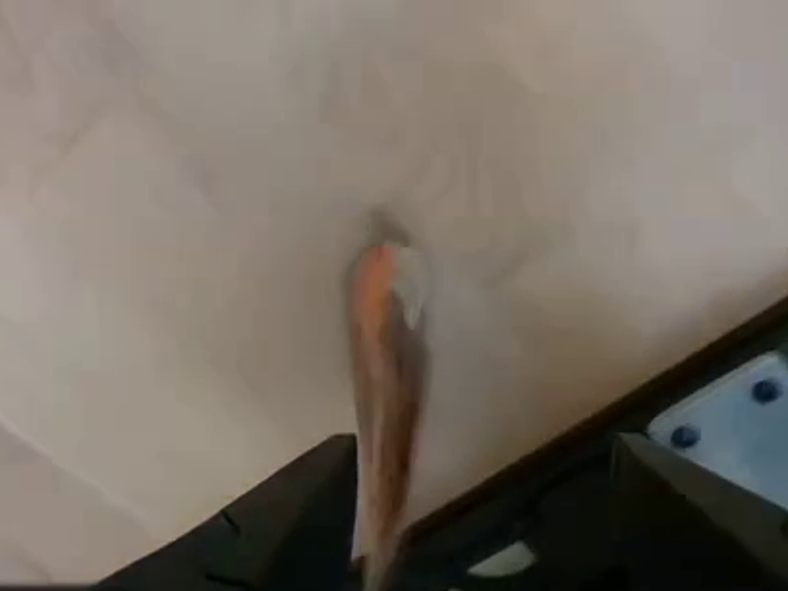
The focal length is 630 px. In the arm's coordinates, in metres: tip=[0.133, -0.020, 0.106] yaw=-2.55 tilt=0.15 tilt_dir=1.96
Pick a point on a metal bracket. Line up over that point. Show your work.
Metal bracket: pixel (754, 454)
Where the gripper would land: (468, 241)
Gap right in the picture: about 0.102 m
Gap up in the picture: about -0.067 m
Picture right, in the arm's axes = (cos(yaw), sin(yaw)) = (cos(-2.55), sin(-2.55)) = (-0.830, -0.558)
Picture up, in the arm's axes = (-sin(yaw), cos(yaw)) = (0.558, -0.830)
Move = gap right * picture right + gap up * picture up = 0.102 * (-0.830, -0.558) + (-0.067) * (0.558, -0.830) = (-0.122, -0.001) m
Goal = tip + move = (0.133, -0.020) + (-0.122, -0.001) = (0.011, -0.021) m
Length of the move = sqrt((-0.122)^2 + (-0.001)^2) = 0.122 m
Lined up before the move (within 0.02 m)? 0.122 >= 0.02, so no
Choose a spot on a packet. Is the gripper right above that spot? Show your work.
Packet: pixel (383, 387)
Where the gripper would land: (468, 241)
Gap right in the picture: about -0.030 m
Gap up in the picture: about -0.051 m
Picture right, in the arm's axes = (cos(yaw), sin(yaw)) = (cos(-2.55), sin(-2.55)) = (-0.830, -0.558)
Picture up, in the arm's axes = (-sin(yaw), cos(yaw)) = (0.558, -0.830)
Move = gap right * picture right + gap up * picture up = -0.030 * (-0.830, -0.558) + (-0.051) * (0.558, -0.830) = (-0.004, 0.059) m
Goal = tip + move = (0.133, -0.020) + (-0.004, 0.059) = (0.129, 0.039) m
Length of the move = sqrt((-0.004)^2 + 0.059^2) = 0.059 m
Lined up (within 0.02 m)? 0.059 >= 0.02, so no
